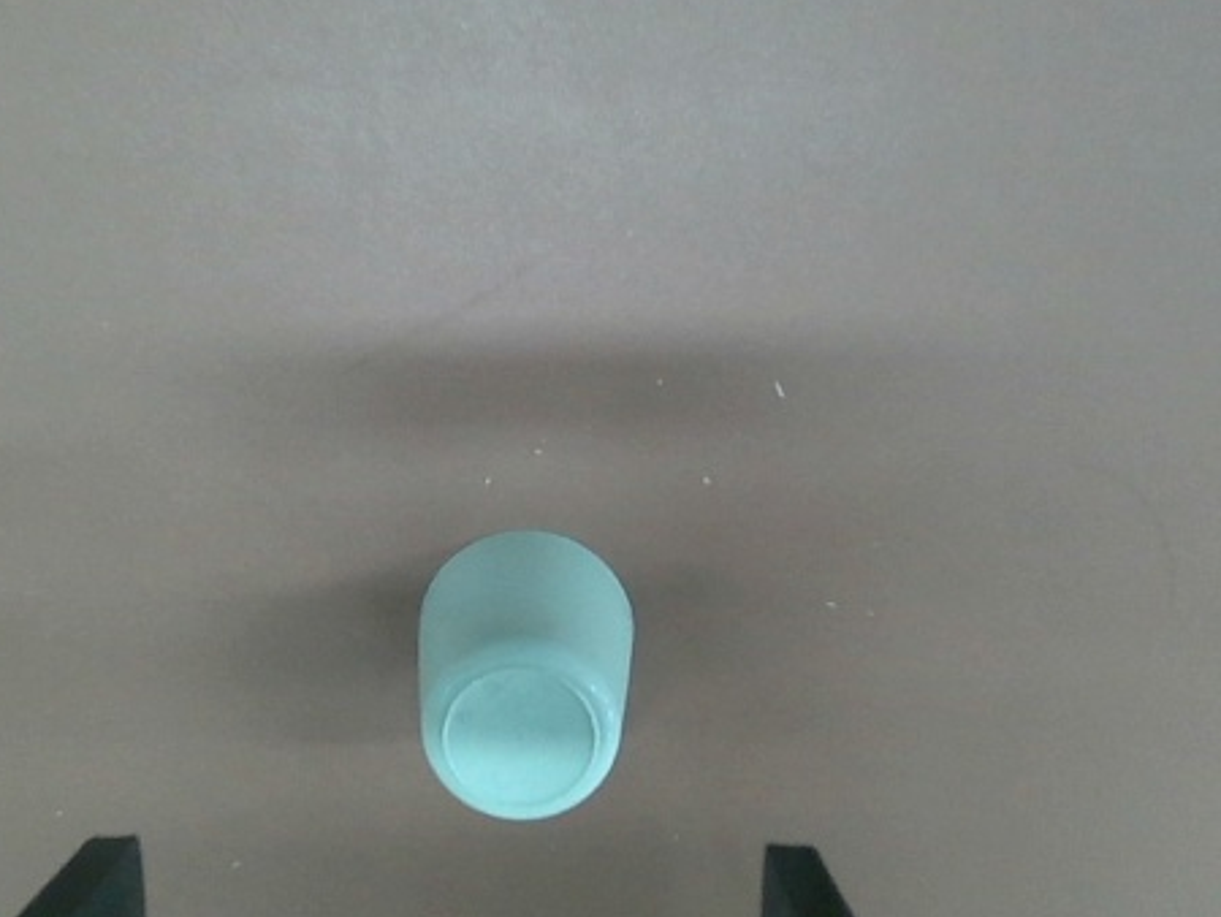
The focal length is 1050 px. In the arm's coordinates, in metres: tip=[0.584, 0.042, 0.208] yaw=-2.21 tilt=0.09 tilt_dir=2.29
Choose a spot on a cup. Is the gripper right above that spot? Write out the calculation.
Cup: at (527, 682)
Going straight down, the gripper lands at: (506, 543)
Offset right in the image ≈ 0.008 m
Offset up in the image ≈ -0.020 m
Image right, in the arm's axes = (cos(yaw), sin(yaw)) = (cos(-2.21), sin(-2.21)) = (-0.597, -0.803)
Image up, in the arm's axes = (-sin(yaw), cos(yaw)) = (0.803, -0.597)
Move = offset right · image right + offset up · image up = 0.008 · (-0.597, -0.803) + (-0.020) · (0.803, -0.597) = (-0.021, 0.006) m
Goal = tip + move = (0.584, 0.042) + (-0.021, 0.006) = (0.563, 0.048) m
Distance to move = √((-0.021)² + 0.006²) = 0.022 m
Lined up (within 0.02 m)? 0.022 ≥ 0.02, so no
